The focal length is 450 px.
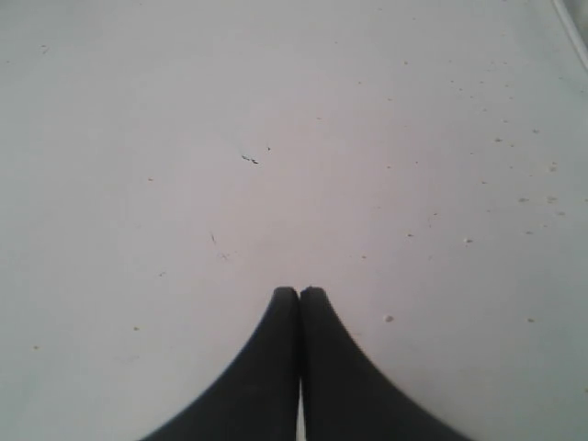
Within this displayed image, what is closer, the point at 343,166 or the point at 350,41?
the point at 343,166

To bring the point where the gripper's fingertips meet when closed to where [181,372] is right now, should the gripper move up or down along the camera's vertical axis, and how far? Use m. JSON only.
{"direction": "down", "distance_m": 0.054}

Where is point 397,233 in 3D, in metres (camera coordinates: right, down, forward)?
(0.063, 0.020, 0.271)

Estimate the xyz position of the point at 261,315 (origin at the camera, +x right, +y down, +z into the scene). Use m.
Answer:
(-0.017, 0.062, 0.242)

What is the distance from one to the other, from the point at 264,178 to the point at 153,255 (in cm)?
8.7

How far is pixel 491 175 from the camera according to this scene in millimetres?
297

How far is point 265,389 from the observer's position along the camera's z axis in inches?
2.84

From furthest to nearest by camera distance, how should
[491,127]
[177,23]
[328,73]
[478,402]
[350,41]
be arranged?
[177,23] → [350,41] → [328,73] → [491,127] → [478,402]

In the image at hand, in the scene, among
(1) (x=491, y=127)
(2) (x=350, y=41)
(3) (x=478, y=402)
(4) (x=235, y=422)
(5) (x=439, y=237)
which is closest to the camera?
(4) (x=235, y=422)

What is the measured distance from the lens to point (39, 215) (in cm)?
29.5

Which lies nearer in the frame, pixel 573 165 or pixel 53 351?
pixel 53 351

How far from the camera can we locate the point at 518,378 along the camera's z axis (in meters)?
0.22

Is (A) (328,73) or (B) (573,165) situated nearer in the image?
(B) (573,165)

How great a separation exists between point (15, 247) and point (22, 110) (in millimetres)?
143

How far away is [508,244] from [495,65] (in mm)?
183

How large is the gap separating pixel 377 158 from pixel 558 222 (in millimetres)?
115

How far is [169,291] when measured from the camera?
25.4 centimetres

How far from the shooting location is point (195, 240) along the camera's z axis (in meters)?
0.28

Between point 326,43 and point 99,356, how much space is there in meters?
0.31

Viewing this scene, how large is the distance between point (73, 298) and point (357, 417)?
0.764ft

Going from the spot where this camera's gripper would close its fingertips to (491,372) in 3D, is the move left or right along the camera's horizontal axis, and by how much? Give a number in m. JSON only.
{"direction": "right", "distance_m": 0.093}

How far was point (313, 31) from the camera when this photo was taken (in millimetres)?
425

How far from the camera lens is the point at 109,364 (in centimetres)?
23.0

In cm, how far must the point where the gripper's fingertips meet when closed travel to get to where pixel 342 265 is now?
14.2

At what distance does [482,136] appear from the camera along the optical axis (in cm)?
32.2

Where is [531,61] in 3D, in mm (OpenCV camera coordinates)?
(198, -115, 379)

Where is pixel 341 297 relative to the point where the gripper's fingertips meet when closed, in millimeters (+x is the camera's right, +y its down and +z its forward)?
(25, 21, 126)
